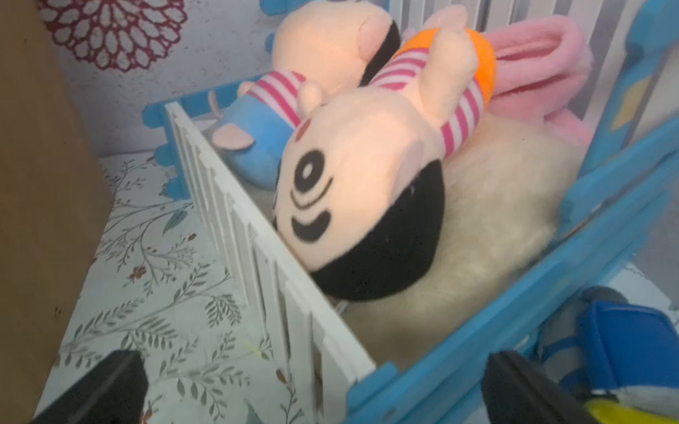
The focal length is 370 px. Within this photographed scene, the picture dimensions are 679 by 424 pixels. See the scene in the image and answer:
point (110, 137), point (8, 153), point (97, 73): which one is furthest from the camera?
point (110, 137)

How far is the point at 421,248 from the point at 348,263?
0.036 metres

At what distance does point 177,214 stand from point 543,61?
32.9 centimetres

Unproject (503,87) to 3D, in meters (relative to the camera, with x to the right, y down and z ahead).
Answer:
(0.115, -0.083, 0.265)

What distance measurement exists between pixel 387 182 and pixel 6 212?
0.229 meters

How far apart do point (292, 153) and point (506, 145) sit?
130 mm

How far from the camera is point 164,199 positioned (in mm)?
375

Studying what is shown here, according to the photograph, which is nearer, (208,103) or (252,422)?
(252,422)

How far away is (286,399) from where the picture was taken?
23.9 cm

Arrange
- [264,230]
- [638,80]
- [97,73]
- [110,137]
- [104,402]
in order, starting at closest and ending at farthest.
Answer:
[104,402] < [638,80] < [264,230] < [97,73] < [110,137]

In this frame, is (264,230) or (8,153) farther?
(8,153)

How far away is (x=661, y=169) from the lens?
23.3 cm

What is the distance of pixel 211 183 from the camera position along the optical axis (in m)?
0.245

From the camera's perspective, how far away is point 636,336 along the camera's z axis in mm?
196

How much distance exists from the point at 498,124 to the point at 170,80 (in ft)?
1.273

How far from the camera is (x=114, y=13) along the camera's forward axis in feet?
1.267

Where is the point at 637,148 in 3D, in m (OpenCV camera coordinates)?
(0.136, -0.028, 0.178)

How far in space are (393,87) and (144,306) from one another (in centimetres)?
23.6

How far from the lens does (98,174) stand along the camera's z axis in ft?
1.120

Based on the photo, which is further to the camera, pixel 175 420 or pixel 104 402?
pixel 175 420

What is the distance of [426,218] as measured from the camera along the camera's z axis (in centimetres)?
17.4

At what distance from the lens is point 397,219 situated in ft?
0.531

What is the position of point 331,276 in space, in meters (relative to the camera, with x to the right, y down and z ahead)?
(-0.005, 0.027, 0.178)
